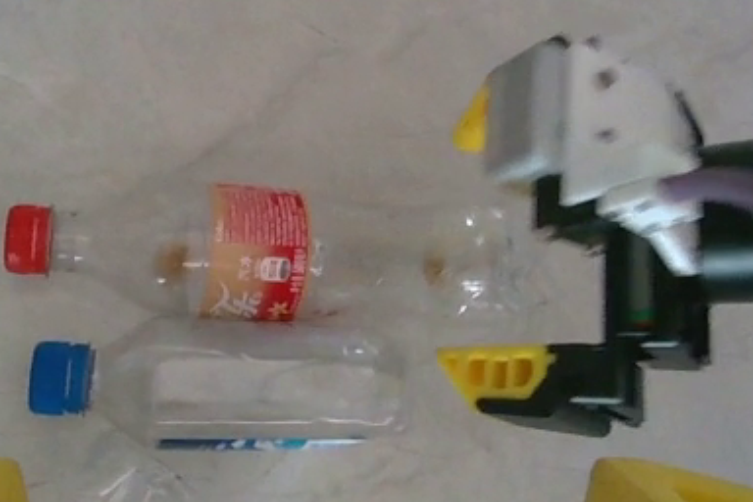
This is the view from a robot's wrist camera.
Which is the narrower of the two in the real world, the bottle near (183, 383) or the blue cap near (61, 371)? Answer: blue cap
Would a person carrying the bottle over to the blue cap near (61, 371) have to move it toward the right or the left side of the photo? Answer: left
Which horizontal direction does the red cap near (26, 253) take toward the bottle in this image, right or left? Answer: right
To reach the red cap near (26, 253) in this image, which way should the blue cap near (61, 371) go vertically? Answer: up
